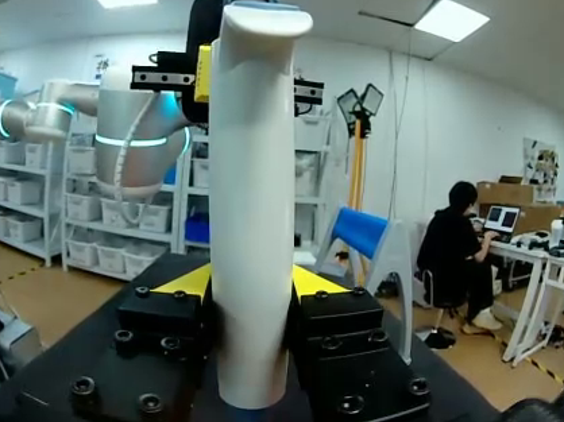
Input: How far is the spot at <114, 206> from the spot at <373, 151> in meters? Just the number.
Output: 2.51
Input: how far between the spot at <178, 20> and the spot at <77, 35>
Give it in meters. Just the number.
Output: 1.45
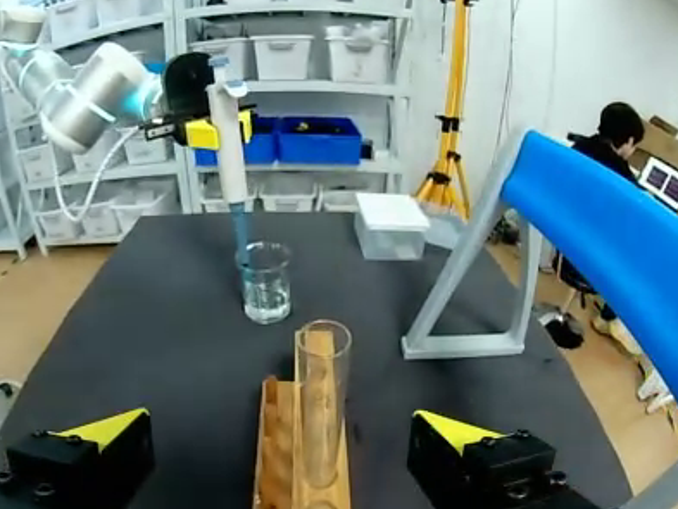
Input: How far is the spot at <339, 85> from the spot at <176, 292> in meters? Just the number.
Output: 1.49
Input: how far between the spot at <528, 249> and the spot at <25, 295>
Give it in meters. Just the number.
Output: 2.34
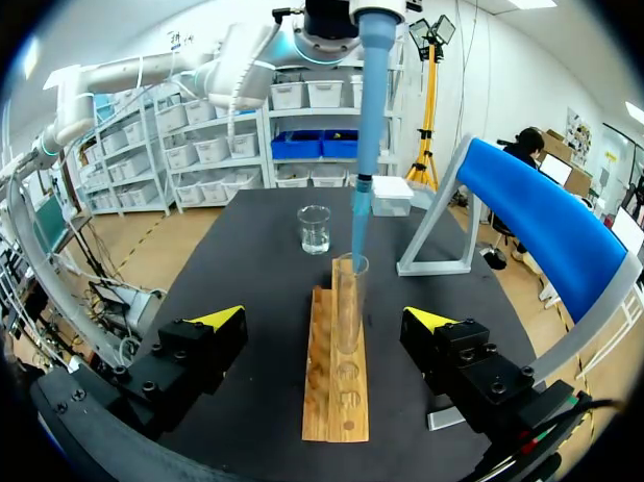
Input: How far is the spot at <400, 369> from the spot at <149, 265> in meters? Just the number.
Output: 2.05
Input: how far between the spot at <159, 166> and the spot at <274, 300>
Give it in meters. Just the number.
Output: 2.69
